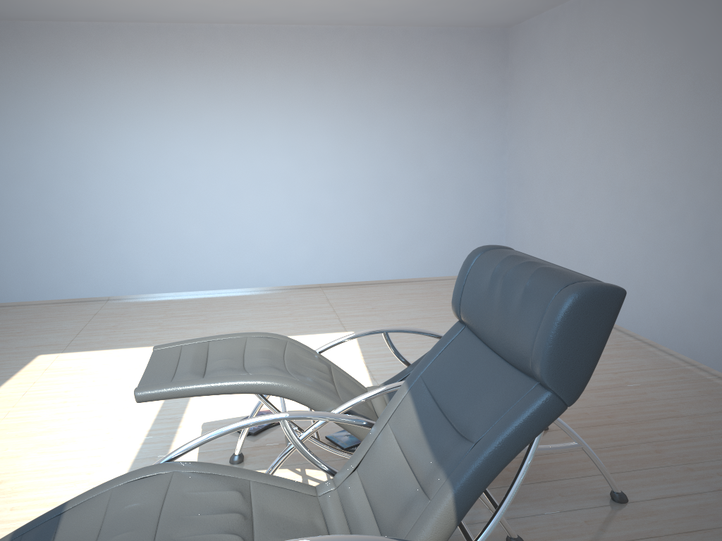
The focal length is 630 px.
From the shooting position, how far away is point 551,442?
341 centimetres

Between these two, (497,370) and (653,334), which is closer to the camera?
(497,370)

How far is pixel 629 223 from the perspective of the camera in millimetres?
5211

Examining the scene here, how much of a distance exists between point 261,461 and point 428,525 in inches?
71.6

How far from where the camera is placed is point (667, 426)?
3577mm

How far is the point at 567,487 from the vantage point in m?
2.96

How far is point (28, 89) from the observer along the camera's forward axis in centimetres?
644

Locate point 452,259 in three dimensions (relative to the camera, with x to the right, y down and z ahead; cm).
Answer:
(112, -13, 764)

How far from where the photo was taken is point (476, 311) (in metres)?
2.07

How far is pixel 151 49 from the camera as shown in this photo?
6.58 meters

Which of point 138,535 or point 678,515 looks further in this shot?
point 678,515

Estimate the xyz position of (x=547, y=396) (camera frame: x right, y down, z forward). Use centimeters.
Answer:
(48, 32, 160)

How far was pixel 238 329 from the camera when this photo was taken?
18.8 ft

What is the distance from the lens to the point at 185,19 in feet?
21.0

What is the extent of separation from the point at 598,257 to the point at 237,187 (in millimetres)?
3875

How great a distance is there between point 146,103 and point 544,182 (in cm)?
432

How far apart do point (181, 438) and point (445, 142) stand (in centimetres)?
496

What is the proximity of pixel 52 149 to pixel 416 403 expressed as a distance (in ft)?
19.3

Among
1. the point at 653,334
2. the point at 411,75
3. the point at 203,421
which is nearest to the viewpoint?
the point at 203,421

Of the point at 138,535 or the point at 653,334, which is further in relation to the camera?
the point at 653,334

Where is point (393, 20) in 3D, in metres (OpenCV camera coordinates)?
(0.34, -2.67, 6.65)

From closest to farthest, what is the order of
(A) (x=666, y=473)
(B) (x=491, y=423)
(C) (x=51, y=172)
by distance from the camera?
(B) (x=491, y=423), (A) (x=666, y=473), (C) (x=51, y=172)

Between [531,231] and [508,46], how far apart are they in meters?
2.21
